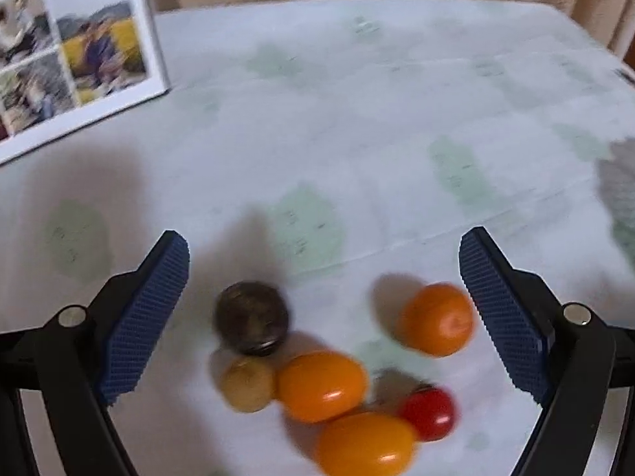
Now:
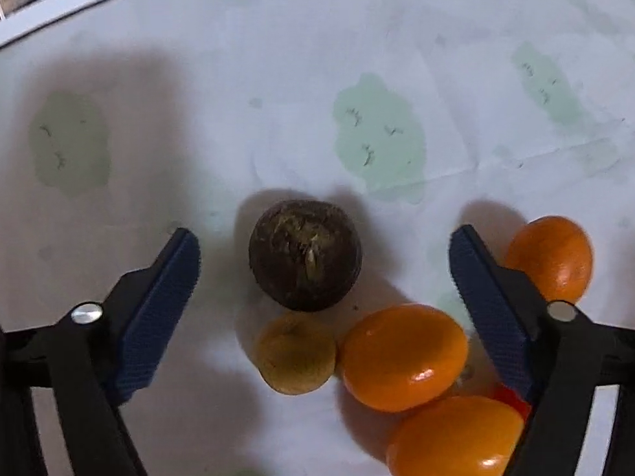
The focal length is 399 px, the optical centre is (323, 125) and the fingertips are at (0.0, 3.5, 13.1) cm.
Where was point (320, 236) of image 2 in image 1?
[262, 303]
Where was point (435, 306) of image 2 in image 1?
[349, 352]
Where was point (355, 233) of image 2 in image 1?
[288, 303]
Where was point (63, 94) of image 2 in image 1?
[71, 203]
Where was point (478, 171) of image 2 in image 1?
[389, 251]
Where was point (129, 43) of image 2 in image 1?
[115, 159]
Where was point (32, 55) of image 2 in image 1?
[39, 167]
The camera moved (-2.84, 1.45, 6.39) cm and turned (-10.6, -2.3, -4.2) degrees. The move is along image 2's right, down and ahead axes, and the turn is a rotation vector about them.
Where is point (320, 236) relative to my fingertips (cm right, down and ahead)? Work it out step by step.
Same point in image 1: (262, 303)
Lens distortion: too large to triangulate
Depth by eye ≈ 13.1 cm
Right of the camera = (x − centre x) × depth ÷ focal length = (320 − 323) × 13.1 ÷ 399 = -0.1 cm
Down from the camera = (y − centre y) × depth ÷ focal length = (236 − 125) × 13.1 ÷ 399 = 3.6 cm
Offset = (right, down, depth) − fingertips = (-0.1, 3.6, 13.1) − (0.0, 3.5, 13.1) = (-0.1, 0.1, 0.0) cm
Between the fingers? yes
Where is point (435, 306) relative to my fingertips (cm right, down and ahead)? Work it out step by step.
Same point in image 1: (349, 352)
Lens distortion: too large to triangulate
Depth by eye ≈ 14.0 cm
Right of the camera ≈ 4.4 cm
Down from the camera ≈ 7.1 cm
Offset = (right, down, depth) − fingertips = (4.4, 7.1, 14.0) − (0.0, 3.5, 13.1) = (4.4, 3.6, 0.9) cm
Between the fingers? no
